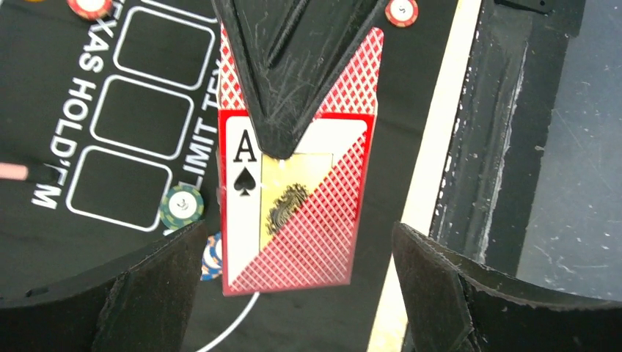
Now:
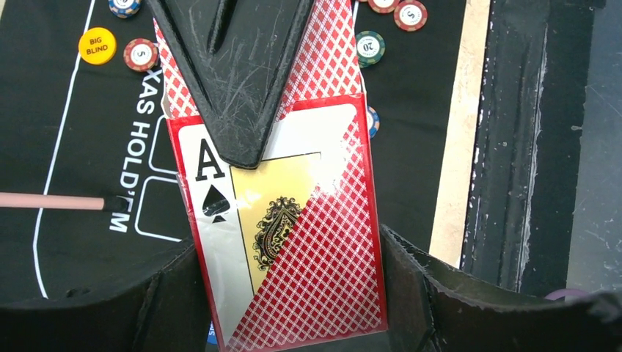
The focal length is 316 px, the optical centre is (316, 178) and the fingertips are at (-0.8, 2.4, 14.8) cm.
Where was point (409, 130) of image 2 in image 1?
[387, 129]
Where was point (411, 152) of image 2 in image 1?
[386, 152]
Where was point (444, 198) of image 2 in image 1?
[413, 202]
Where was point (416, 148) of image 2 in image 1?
[391, 149]
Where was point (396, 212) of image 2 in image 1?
[364, 212]
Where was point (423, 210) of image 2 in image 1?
[390, 213]
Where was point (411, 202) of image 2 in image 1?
[380, 203]
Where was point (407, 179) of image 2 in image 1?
[379, 179]
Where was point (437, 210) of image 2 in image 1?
[404, 214]
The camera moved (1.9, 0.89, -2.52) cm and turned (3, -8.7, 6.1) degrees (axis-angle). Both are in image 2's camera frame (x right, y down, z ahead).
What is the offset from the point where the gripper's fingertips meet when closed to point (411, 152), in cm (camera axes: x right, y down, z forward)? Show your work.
Same point in image 1: (386, 152)
Lens distortion: small
Without the rotation = (386, 152) rotated by (-3, 8.7, -6.1) degrees = (436, 158)
Parallax in x = 436 - 411 = 25 px
Pixels from centre = 436 - 316 = 120 px
Depth = (focal length * move right - pixels from centre * move ahead) / parallax = (316 * 1.9 - 120 * (-2.52)) / 25 = (600.4 - (-302.4)) / 25 = 902.8 / 25 = 36.1 cm
Right of the camera ≈ 11.0 cm
Down from the camera ≈ -3.0 cm
From the fingertips = (right, down, depth) - fingertips = (11.0, -3.0, 36.1) - (-0.8, 2.4, 14.8) = (11.8, -5.4, 21.3) cm
If I closed now, would that point be between the fingertips? no
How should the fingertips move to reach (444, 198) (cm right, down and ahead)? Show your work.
Same point in image 1: (413, 202)
Lens distortion: small
Without the rotation = (413, 202) rotated by (-3, 8.7, -6.1) degrees = (472, 207)
Parallax in x = 472 - 444 = 28 px
Pixels from centre = 472 - 316 = 156 px
Depth = (focal length * move right - pixels from centre * move ahead) / parallax = (316 * 1.9 - 156 * (-2.52)) / 28 = (600.4 - (-393.12)) / 28 = 993.52 / 28 = 35.5 cm
Right of the camera = (x - centre x) * depth / focal length = (444 - 316) * 35.5 / 316 = 14.4 cm
Down from the camera = (y - centre y) * depth / focal length = (198 - 178) * 35.5 / 316 = 2.2 cm
From the fingertips = (right, down, depth) - fingertips = (14.4, 2.2, 35.5) - (-0.8, 2.4, 14.8) = (15.2, -0.2, 20.7) cm
If I closed now, would that point be between the fingertips? no
